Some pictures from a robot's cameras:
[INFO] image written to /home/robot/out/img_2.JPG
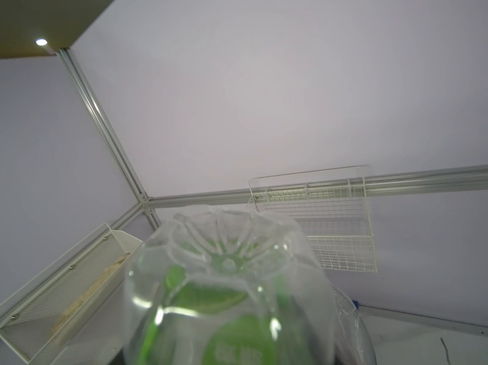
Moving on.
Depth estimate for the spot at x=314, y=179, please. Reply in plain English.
It's roughly 20.8 inches from the lens.

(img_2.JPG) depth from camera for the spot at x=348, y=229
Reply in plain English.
22.4 inches or so.

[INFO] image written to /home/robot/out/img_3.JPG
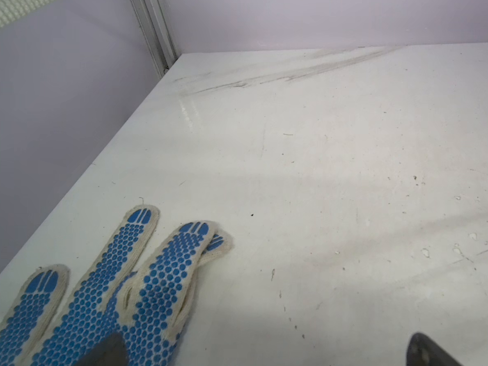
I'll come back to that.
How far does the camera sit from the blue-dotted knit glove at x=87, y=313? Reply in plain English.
The camera is 7.0 inches from the blue-dotted knit glove at x=87, y=313.

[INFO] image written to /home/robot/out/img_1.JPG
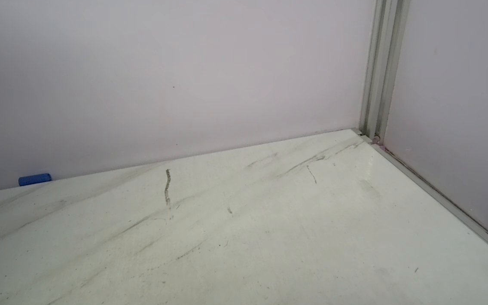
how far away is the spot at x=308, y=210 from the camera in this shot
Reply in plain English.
The camera is 11.6 inches from the spot at x=308, y=210.

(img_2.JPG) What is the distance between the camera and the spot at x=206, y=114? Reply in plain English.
It's roughly 21.5 inches from the lens.

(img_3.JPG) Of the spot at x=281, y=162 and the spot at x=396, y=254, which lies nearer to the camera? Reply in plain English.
Closer: the spot at x=396, y=254

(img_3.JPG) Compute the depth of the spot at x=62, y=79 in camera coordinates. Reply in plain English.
12.2 inches, roughly.

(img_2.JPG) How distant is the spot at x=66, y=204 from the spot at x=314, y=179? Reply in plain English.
28.1 inches or so.

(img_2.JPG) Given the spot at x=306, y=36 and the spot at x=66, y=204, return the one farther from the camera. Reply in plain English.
The spot at x=66, y=204 is the farther one.

